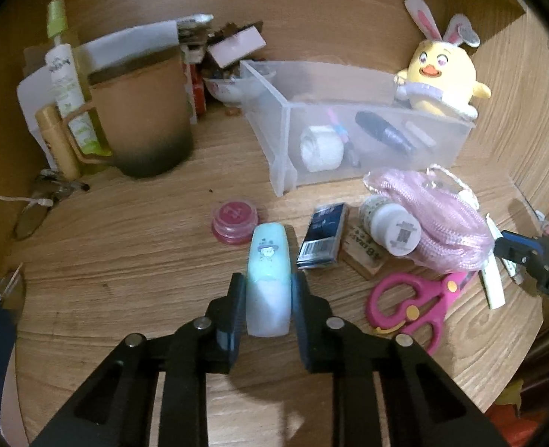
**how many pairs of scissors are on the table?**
There is one pair of scissors.

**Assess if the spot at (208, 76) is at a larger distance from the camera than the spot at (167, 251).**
yes

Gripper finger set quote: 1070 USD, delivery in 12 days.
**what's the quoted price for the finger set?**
The finger set is quoted at 1070 USD.

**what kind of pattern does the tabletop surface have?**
wood grain

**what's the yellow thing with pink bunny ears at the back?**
It's a chick toy wearing bunny ears.

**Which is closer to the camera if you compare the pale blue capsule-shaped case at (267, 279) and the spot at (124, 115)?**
the pale blue capsule-shaped case at (267, 279)

